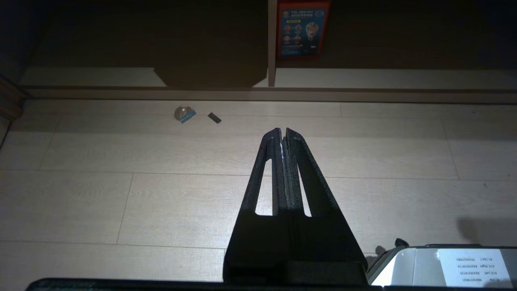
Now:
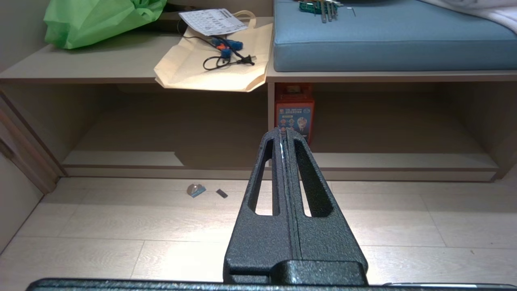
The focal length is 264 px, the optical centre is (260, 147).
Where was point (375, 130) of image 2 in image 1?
[402, 37]
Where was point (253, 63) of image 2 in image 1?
out of view
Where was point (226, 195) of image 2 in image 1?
[219, 120]
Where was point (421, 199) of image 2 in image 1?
[441, 124]
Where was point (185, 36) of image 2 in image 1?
out of view
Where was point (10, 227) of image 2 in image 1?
out of view
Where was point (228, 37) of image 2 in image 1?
out of view
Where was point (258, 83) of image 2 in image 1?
out of view
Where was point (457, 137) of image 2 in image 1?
[505, 46]
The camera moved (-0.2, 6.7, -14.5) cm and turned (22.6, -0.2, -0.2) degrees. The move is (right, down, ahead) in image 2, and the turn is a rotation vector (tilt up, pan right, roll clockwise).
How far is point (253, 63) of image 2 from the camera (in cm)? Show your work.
In image 1: out of view, so can't triangulate
Estimated depth ~ 72.5 cm
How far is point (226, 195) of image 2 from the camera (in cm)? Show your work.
In image 1: (219, 120)
Lens distortion: small
Corrected for the turn = (219, 120) rotated by (-22.6, 0.2, 0.2) degrees = (218, 226)
Disparity in y = 226 - 195 = 31 px
Pixels from centre = 226 - 147 = 79 px
Depth = (focal length * move down - pixels from centre * move ahead) / disparity = (264 * 6.7 - 79 * (-14.5)) / 31 = (1768.8 - (-1145.5)) / 31 = 2914.3 / 31 = 94.0 cm
